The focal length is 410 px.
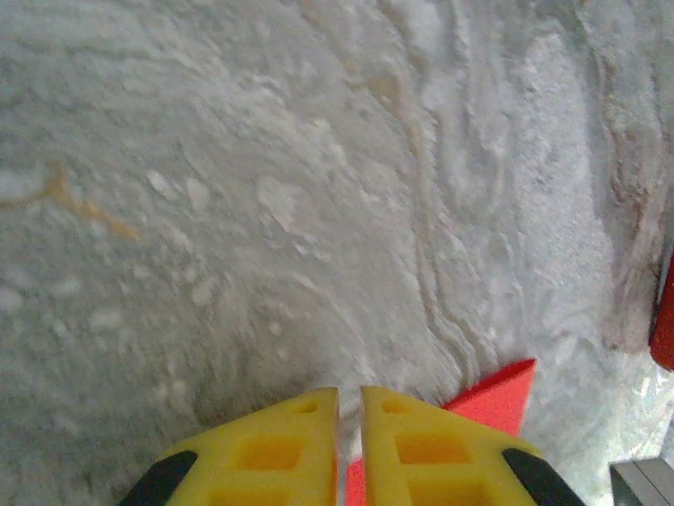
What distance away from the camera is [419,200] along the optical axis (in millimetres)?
104

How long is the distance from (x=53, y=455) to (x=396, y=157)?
8.5 centimetres

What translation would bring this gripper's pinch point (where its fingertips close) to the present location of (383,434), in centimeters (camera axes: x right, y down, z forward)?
(0.6, -0.5, -2.5)

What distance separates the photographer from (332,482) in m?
0.07

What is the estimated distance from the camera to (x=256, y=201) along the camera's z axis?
0.247 feet

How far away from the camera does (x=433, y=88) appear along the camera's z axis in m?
0.10

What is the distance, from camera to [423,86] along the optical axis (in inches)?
3.74

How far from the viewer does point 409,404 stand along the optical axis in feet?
0.26

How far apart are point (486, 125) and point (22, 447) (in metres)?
0.12

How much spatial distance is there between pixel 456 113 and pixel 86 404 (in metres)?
0.10

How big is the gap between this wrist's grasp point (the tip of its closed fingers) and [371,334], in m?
0.02

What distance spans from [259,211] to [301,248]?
0.01 m

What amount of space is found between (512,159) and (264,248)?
0.09m

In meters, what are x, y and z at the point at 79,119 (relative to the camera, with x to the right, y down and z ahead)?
(-0.035, -0.018, 0.055)

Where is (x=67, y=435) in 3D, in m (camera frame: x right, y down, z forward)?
(-0.043, 0.029, 0.064)

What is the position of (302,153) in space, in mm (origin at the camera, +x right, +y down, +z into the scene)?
(-8, -19, 79)

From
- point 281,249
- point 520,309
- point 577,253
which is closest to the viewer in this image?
point 281,249

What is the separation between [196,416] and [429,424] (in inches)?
1.71

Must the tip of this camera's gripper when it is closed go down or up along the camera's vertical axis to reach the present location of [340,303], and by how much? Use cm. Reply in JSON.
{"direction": "up", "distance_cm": 2.4}

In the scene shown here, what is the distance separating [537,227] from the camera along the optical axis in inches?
5.89

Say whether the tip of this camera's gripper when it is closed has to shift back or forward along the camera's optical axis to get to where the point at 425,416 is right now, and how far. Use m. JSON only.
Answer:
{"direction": "back", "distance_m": 0.019}

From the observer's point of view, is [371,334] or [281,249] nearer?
[281,249]

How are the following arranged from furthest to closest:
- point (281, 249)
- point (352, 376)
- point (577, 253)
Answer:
point (577, 253)
point (352, 376)
point (281, 249)

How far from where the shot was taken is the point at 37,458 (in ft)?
0.20

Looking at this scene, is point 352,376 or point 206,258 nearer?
point 206,258

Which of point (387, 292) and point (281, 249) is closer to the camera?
point (281, 249)

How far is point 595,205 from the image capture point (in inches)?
7.10
